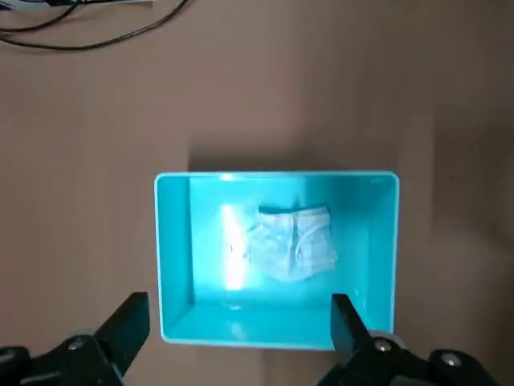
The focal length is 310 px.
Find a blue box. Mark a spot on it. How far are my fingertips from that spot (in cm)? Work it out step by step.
Where the fingertips would meet: pixel (241, 298), depth ≈ 15.6 cm
Blue box: pixel (218, 301), depth ≈ 53.6 cm
Forward = object depth − fingertip depth = 53.6 − 15.6 = 38.0 cm
Right of the fingertips ≈ -6.0 cm
Down from the fingertips ≈ 12.9 cm
Total distance = √(forward² + right² + down²) = √(38.0² + (-6.0)² + 12.9²) = 40.6 cm
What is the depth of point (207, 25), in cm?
49.2
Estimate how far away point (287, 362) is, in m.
0.535
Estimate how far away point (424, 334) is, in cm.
50.9
